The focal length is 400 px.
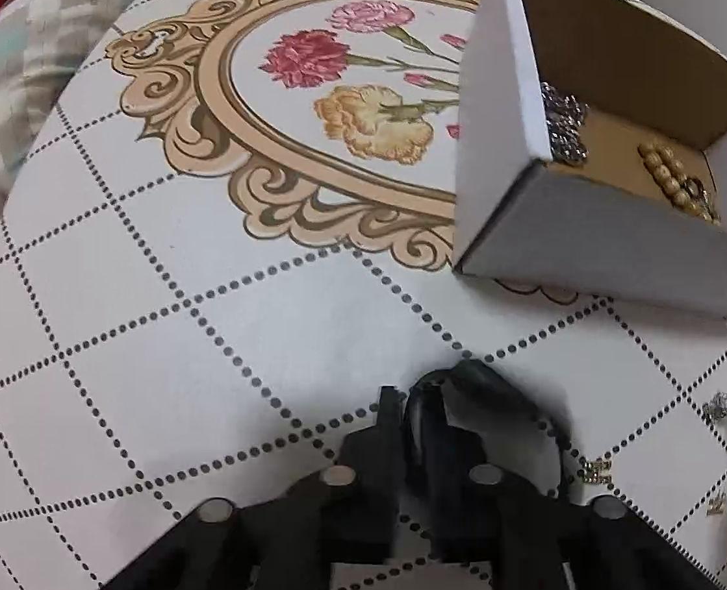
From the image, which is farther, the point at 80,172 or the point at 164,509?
the point at 80,172

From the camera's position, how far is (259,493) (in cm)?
11.9

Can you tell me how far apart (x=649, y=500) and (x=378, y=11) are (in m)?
0.29

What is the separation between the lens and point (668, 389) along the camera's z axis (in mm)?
135

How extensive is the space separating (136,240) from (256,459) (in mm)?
97

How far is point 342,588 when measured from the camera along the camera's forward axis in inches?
4.35

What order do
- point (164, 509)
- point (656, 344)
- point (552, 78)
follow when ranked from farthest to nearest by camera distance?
point (552, 78)
point (656, 344)
point (164, 509)

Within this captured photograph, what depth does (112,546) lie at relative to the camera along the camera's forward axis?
4.22 inches

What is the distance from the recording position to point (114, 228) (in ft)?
0.47

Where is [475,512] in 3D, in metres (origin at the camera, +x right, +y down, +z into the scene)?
(0.022, 0.044, 0.070)

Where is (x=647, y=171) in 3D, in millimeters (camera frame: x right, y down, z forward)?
(150, -67, 166)

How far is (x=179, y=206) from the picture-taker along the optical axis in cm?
14.7

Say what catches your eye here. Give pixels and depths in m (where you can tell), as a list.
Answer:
- flower medallion (339, 99): 0.166 m
- desk (209, 339): 0.133 m
- box (631, 255): 0.107 m
- black bangle (508, 391)

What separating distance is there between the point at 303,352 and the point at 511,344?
0.07 meters

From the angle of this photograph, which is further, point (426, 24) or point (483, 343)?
point (426, 24)

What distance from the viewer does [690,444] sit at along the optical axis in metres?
0.13

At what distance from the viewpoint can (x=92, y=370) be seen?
126 millimetres

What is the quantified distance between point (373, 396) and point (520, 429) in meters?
0.06
